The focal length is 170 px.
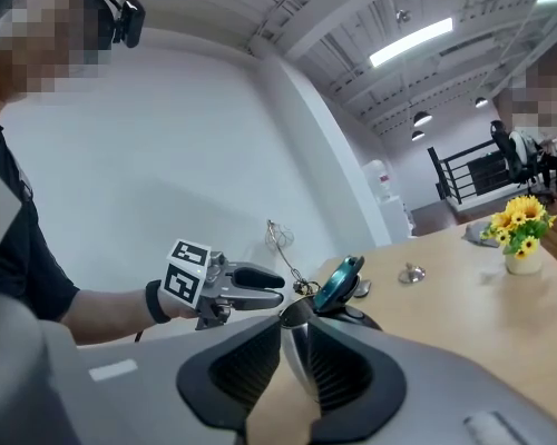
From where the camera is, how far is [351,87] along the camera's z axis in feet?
8.412

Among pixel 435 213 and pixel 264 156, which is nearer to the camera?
pixel 264 156

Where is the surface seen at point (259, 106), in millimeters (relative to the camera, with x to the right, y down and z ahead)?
(-166, -909, 1195)

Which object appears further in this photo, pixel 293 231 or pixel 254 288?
pixel 293 231

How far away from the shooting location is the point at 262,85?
1331 millimetres

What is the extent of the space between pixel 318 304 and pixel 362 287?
0.451 metres

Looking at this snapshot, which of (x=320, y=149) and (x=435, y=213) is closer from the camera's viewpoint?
(x=320, y=149)

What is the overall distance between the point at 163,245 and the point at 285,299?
586 millimetres

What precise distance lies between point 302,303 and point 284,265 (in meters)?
0.554

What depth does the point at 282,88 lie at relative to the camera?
124.5 centimetres

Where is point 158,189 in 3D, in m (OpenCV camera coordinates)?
(-0.464, -0.133, 0.590)

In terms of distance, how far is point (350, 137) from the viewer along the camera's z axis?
283.1 centimetres

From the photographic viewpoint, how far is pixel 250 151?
38.18 inches

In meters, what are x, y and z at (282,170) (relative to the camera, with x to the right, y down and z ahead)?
(0.023, -0.345, 1.103)

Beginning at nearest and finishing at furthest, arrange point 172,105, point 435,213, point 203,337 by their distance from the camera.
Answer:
point 203,337
point 172,105
point 435,213

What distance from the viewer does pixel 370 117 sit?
3.953 meters

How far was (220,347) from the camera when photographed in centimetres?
6.4

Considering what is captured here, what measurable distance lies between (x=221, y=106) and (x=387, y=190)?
171.8 centimetres

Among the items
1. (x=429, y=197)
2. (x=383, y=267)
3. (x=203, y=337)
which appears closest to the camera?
(x=203, y=337)

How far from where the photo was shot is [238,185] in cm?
84.2

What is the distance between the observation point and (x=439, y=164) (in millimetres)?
2591

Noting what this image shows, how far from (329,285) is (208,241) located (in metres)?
0.584

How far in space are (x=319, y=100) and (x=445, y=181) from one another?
342.6 cm
